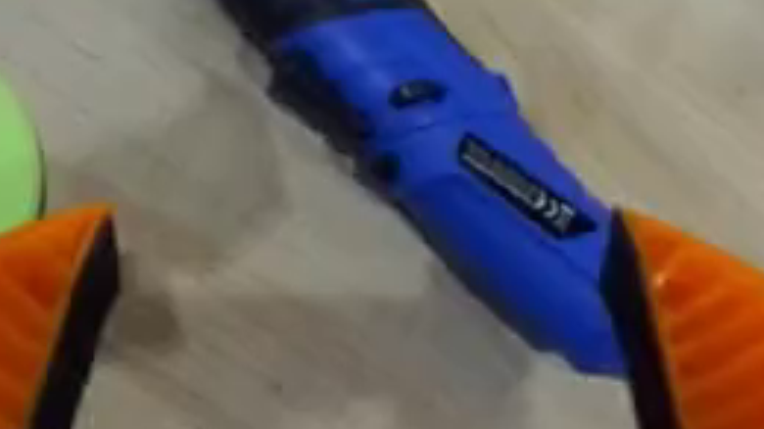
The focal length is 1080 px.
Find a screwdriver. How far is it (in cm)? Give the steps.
Pixel: (401, 124)
Opposite edges: (359, 178), (477, 58)
Size in the image = sqrt((477 - 359)**2 + (178 - 58)**2) = 168 px
Real size ~ 5.0 cm
Distance from the camera = focal length * real size / size in the image = 1080 * 5.0 / 168 = 32.1 cm
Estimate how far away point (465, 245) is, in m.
0.318
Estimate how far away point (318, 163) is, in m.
0.346
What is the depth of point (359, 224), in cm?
34.8
